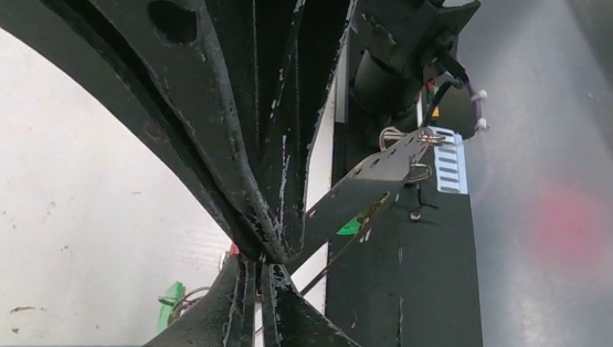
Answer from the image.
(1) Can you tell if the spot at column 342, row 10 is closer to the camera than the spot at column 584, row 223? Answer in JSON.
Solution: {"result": true}
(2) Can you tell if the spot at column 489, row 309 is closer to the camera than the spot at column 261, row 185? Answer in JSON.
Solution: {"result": false}
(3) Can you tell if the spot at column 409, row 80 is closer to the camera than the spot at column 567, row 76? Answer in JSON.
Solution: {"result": true}
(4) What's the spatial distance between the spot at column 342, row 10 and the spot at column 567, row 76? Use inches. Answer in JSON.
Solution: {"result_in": 20.1}
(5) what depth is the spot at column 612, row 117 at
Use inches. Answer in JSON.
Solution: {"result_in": 20.8}
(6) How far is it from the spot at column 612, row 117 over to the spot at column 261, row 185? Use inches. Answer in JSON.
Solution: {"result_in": 21.0}
